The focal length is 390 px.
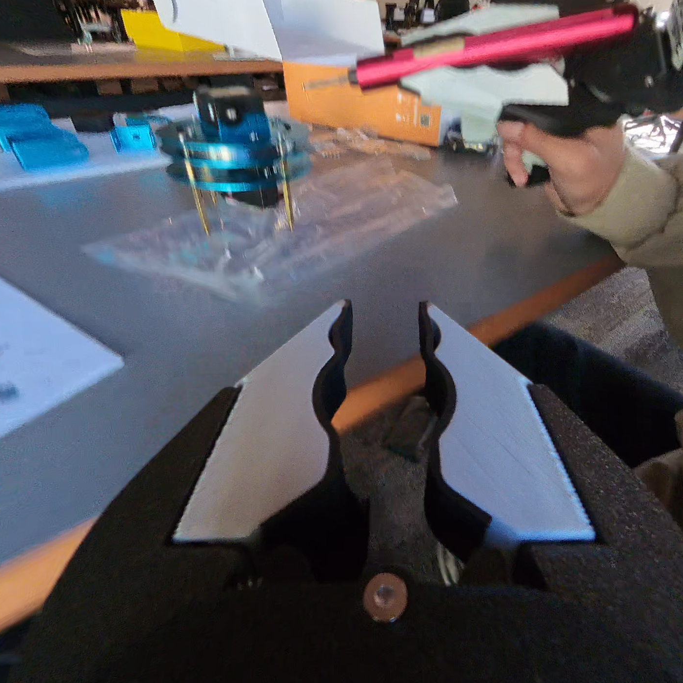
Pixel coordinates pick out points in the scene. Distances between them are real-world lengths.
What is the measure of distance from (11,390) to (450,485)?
235 millimetres

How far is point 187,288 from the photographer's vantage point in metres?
0.289

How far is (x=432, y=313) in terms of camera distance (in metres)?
0.123

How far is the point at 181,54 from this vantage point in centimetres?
138.0

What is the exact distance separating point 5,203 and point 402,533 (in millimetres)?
863

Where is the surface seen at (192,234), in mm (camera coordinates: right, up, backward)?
(-120, 89, -348)

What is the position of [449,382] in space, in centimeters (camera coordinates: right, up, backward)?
(2.7, -1.0, -9.4)

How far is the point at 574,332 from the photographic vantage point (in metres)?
1.388

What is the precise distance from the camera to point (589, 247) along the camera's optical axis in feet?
1.067

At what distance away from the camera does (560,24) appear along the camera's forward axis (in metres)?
0.214

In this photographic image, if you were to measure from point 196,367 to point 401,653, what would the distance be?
202 millimetres

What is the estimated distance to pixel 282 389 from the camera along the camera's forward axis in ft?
0.312

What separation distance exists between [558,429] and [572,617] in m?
0.039

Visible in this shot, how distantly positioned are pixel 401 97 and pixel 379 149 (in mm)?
88

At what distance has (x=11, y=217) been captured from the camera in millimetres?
386

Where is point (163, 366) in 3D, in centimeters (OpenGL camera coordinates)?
(-9.5, -1.4, -23.0)

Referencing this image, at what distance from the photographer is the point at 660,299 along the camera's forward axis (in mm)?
317

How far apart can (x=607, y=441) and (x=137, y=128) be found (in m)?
0.660
